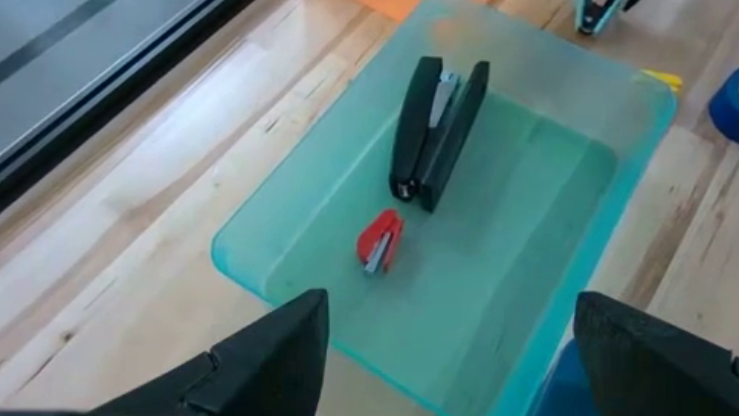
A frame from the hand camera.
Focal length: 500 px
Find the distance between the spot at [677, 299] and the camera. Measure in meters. Around 0.309 m.
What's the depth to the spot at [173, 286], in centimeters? Around 33.9 cm.
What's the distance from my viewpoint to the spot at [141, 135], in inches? Around 15.8 in.
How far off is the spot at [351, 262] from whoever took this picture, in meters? Around 0.338 m.
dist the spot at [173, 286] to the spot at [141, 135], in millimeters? Around 134 mm.
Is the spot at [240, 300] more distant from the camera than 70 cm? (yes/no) No.
